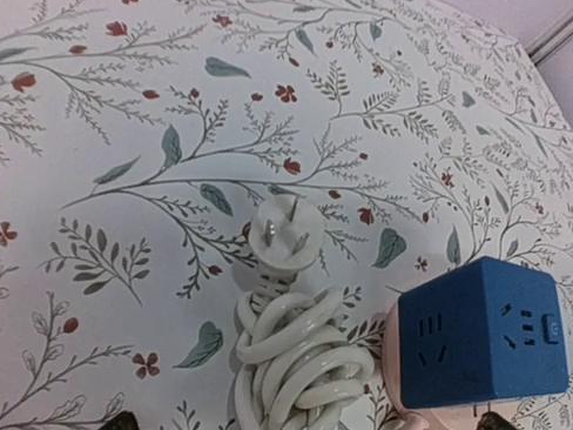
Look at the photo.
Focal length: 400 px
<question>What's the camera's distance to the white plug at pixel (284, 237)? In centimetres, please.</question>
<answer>17.1 centimetres</answer>
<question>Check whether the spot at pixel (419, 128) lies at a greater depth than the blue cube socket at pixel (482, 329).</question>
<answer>yes</answer>
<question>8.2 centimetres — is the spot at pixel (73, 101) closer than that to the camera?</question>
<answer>no</answer>
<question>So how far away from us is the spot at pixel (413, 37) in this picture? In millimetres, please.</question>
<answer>388 millimetres</answer>
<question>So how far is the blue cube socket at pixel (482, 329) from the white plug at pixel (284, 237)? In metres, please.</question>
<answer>0.090 metres</answer>
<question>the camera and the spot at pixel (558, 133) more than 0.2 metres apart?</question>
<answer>yes</answer>
